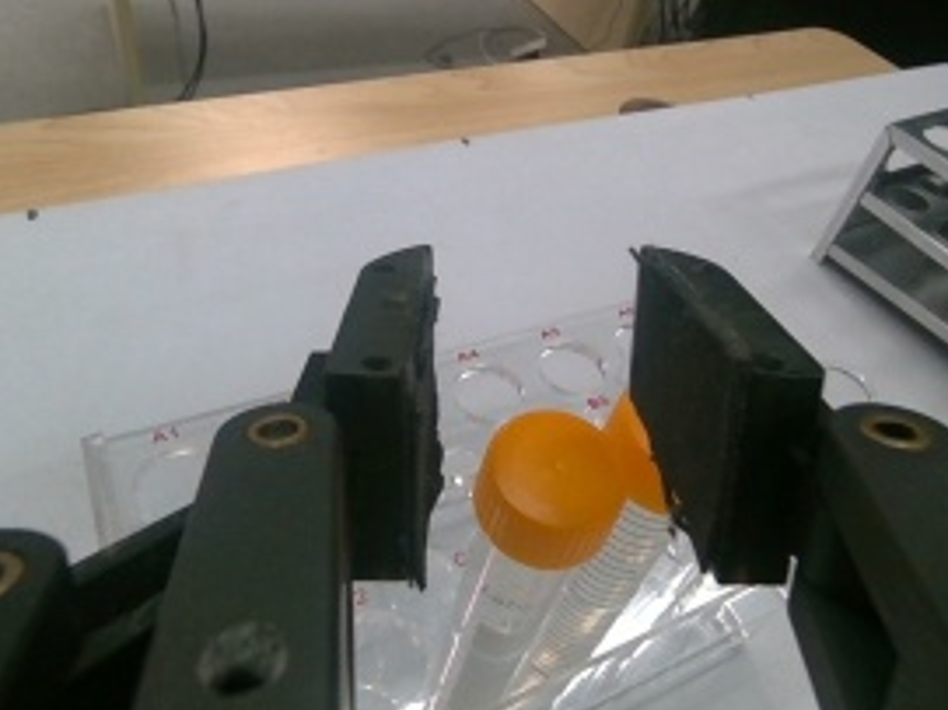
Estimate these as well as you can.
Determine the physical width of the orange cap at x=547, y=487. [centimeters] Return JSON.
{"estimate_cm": 2.0}

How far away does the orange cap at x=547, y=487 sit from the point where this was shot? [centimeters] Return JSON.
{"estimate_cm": 10.5}

